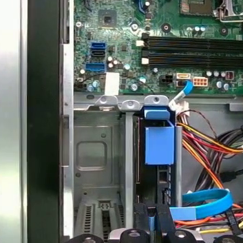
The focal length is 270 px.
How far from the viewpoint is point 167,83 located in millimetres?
329

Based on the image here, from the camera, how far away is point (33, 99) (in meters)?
0.166

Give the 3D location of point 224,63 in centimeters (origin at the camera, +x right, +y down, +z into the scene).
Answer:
(12.9, -7.3, 33.3)

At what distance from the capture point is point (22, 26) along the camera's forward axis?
336 millimetres

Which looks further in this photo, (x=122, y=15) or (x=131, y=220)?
(x=122, y=15)

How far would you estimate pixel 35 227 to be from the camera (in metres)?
0.168

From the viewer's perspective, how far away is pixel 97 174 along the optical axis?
13.59 inches

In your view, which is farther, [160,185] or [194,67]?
[194,67]

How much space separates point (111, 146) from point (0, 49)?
18.0 cm

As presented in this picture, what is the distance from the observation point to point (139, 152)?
0.194 metres

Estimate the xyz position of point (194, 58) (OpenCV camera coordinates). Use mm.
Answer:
(90, -77, 330)

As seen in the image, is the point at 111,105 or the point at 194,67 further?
the point at 194,67

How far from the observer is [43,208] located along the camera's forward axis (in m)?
0.169

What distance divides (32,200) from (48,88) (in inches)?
2.69

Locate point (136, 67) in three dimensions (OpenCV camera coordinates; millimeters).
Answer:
(19, -66, 329)

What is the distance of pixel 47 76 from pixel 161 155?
9.2 centimetres

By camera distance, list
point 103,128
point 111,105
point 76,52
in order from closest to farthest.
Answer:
1. point 111,105
2. point 76,52
3. point 103,128

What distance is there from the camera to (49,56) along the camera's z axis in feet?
0.546

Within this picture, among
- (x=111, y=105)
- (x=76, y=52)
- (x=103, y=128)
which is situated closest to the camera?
(x=111, y=105)

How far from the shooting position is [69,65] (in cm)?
17.4

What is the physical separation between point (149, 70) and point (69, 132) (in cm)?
18.2

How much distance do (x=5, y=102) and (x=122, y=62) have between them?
0.495 feet

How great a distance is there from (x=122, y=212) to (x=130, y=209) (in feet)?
0.374
